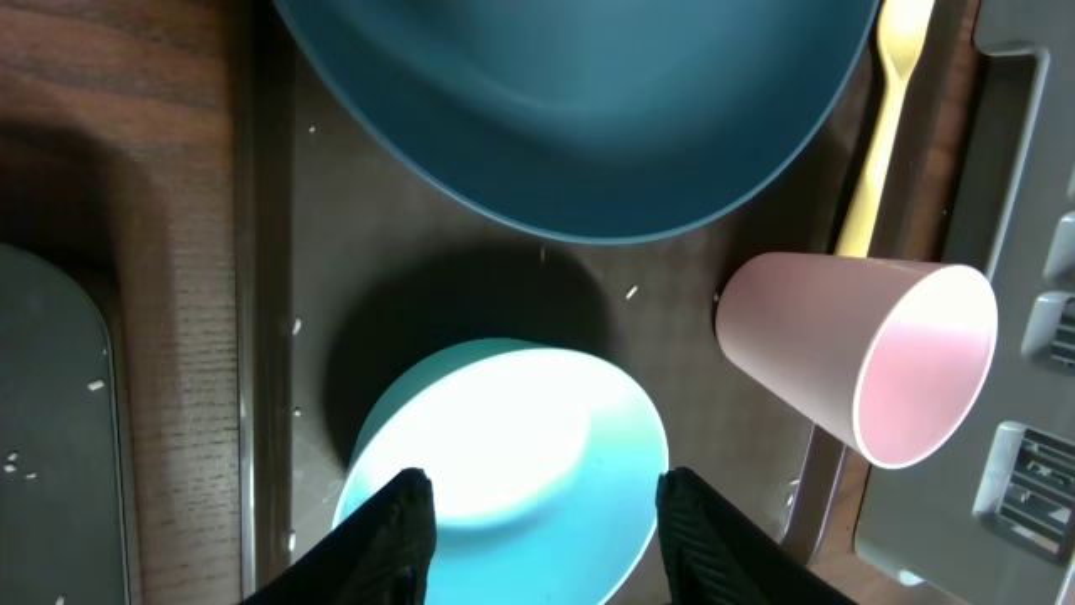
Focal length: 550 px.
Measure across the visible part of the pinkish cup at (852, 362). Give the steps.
Physical size ≈ 6.7 cm
Opposite edges: (846, 444), (861, 260)
Size in pixels = √((861 - 846)² + (444 - 260)²) = 185 px
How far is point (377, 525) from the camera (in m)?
0.073
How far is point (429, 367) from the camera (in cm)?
18.4
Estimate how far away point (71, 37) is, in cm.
14.2
